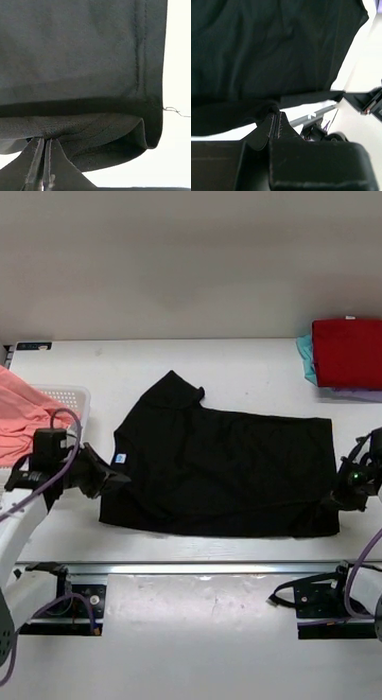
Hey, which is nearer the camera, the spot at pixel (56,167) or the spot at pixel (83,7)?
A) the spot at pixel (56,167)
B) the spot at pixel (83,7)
A) the spot at pixel (56,167)
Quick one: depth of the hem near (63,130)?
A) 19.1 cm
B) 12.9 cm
A) 19.1 cm
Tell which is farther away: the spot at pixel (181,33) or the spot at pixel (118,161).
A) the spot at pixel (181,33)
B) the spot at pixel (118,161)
B) the spot at pixel (118,161)
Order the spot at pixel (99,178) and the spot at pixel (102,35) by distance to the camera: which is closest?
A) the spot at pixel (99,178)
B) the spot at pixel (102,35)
B) the spot at pixel (102,35)
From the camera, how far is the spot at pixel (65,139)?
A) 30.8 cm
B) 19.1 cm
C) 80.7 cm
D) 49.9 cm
B) 19.1 cm
